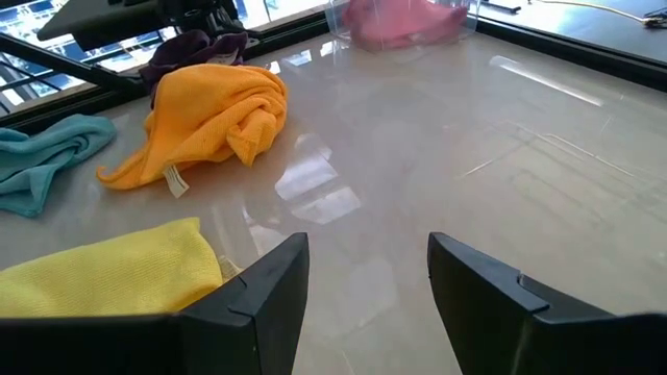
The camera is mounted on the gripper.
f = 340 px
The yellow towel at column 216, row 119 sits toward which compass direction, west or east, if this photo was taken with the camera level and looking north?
west
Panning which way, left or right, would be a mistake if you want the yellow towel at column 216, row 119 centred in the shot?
right
